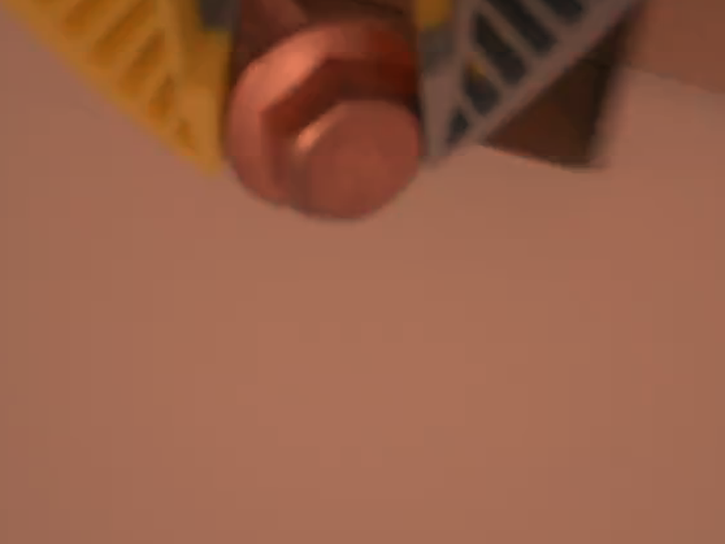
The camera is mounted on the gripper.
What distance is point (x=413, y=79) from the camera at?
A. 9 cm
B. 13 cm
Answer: A
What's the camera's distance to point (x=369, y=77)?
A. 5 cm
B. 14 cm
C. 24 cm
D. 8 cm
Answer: D
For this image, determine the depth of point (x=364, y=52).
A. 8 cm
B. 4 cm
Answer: A
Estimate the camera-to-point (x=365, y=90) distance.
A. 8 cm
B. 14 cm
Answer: A
